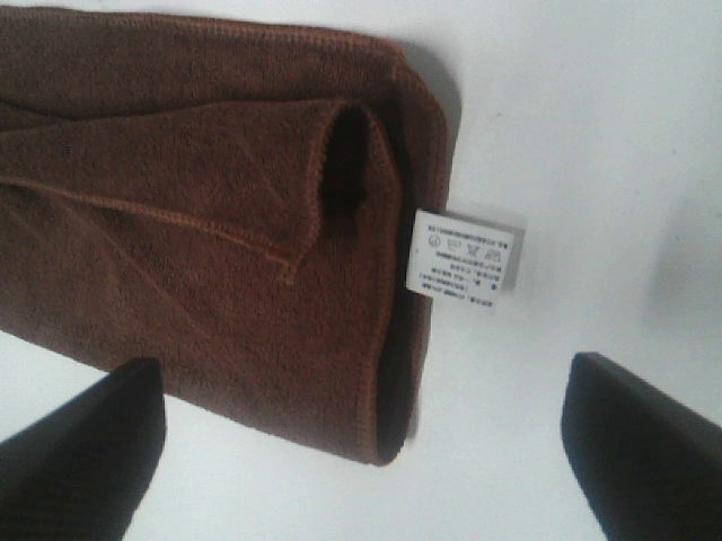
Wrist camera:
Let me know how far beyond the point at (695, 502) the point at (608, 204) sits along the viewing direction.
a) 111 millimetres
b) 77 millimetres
b)

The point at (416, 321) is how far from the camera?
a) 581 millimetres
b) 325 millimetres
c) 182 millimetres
c)

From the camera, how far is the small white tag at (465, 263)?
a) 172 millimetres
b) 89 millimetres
a)

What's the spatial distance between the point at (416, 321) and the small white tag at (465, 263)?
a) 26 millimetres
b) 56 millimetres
a)

